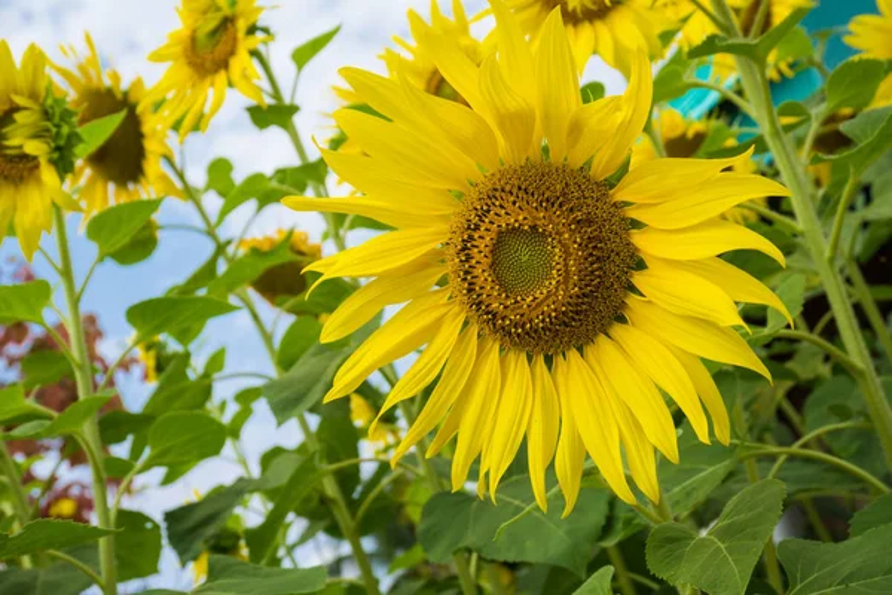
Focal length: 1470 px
Check whether the width of the sunflower center disc at <541, 258> is under 5 cm. Write 1 for yes and 0 for no. 0
Roughly how long would you say the yellow petal at <541, 429> is? About 8.2 cm, I think.
I'm curious how wide the yellow petal at <541, 429> is. I'd estimate 1.7 cm.
How far does the green leaf at <518, 534> lie from the point of view of this shot? Roughly 91.9 cm.
